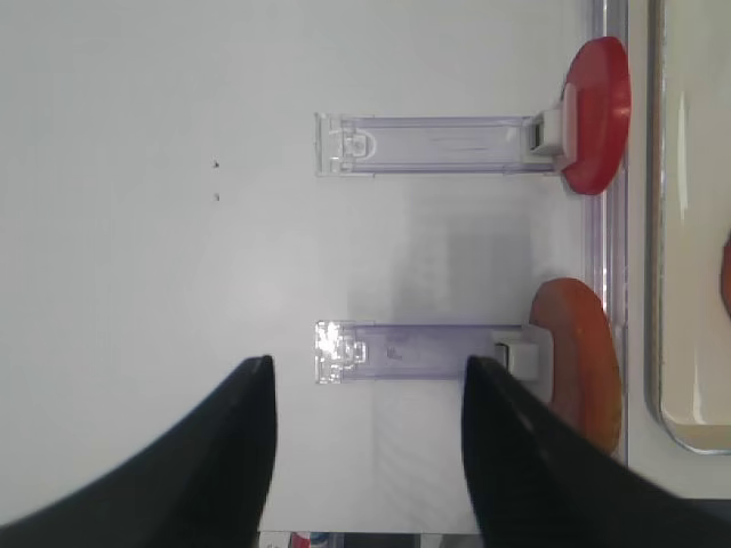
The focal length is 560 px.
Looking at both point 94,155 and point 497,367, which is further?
point 94,155

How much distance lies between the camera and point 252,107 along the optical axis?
0.345 metres

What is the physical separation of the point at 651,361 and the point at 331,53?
0.271 meters

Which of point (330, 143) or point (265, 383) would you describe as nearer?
point (265, 383)

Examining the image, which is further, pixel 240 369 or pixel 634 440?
pixel 634 440

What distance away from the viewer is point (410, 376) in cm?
34.5

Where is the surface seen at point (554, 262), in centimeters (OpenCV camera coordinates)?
(11.5, 0.8, 34.5)

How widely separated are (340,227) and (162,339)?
130mm

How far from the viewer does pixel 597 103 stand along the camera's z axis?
0.280 m

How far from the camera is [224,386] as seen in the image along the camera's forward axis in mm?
100

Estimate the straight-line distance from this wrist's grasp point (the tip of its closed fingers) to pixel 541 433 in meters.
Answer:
0.044

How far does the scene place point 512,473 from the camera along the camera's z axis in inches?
3.42

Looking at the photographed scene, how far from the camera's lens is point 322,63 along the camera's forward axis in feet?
1.132

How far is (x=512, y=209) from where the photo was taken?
34.5 centimetres

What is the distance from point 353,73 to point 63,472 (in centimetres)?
30.3

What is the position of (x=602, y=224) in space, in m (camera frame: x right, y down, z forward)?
(0.144, -0.016, 0.345)

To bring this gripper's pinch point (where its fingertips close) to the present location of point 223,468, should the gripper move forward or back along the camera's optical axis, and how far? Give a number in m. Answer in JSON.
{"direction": "back", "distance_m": 0.040}

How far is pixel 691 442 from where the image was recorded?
329 mm

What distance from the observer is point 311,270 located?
34.6cm

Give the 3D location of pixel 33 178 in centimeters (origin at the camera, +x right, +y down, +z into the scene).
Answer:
(-20.4, -4.4, 34.6)

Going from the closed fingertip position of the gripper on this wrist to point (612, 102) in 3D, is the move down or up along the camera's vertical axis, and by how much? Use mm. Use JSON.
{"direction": "up", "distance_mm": 98}

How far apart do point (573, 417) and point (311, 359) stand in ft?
0.512

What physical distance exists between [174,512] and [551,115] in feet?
0.942

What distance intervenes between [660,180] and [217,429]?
0.329m

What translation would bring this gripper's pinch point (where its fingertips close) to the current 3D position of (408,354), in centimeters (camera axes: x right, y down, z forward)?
(2.5, 3.7, 22.4)
